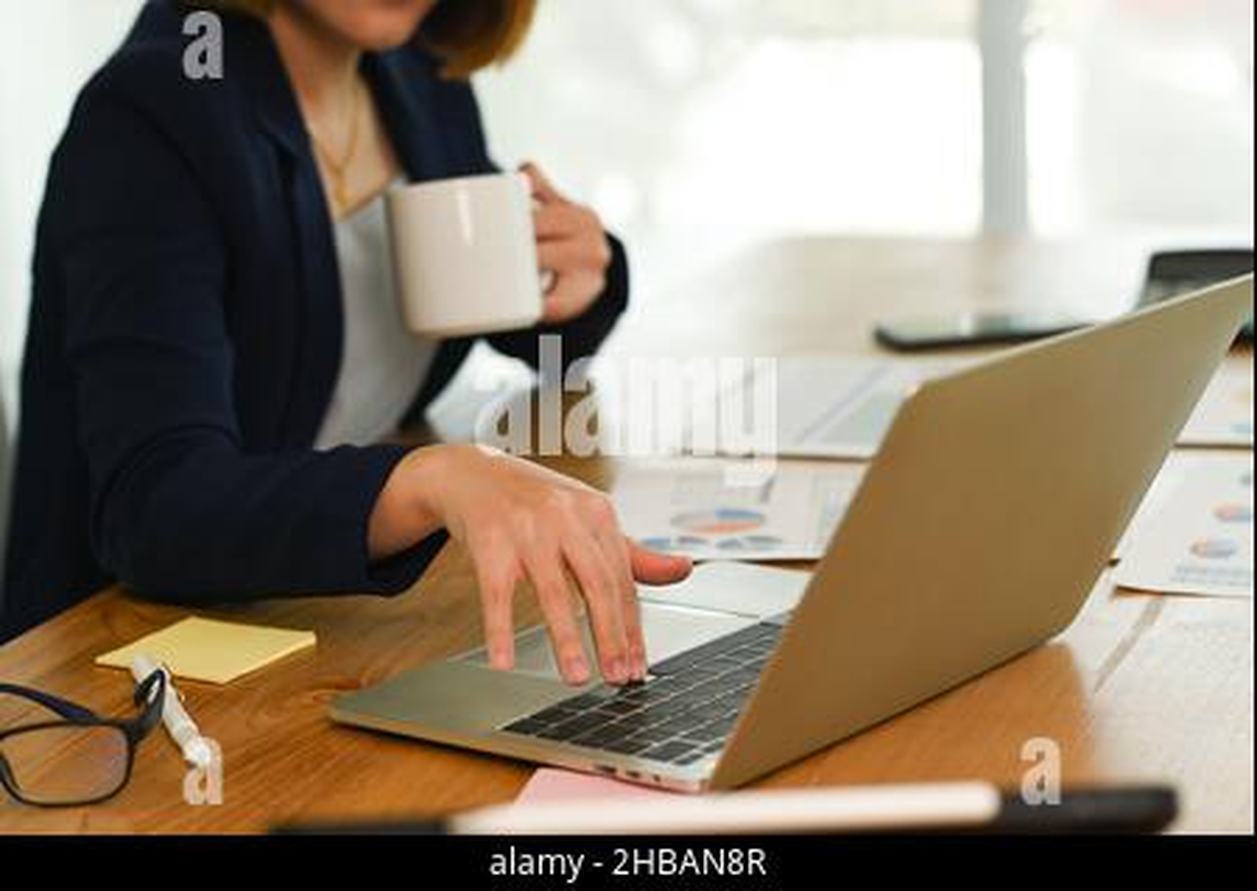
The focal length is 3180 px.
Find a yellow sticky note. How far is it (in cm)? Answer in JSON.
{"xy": [213, 649], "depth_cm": 160.6}
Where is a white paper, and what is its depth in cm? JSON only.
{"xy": [814, 406], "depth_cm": 205.0}
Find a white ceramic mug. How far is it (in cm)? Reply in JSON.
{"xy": [465, 255], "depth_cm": 196.5}
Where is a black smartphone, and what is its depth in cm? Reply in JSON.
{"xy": [973, 330], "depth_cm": 223.8}
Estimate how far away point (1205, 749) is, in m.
1.453
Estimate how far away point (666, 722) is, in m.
1.459
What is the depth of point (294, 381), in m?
1.996
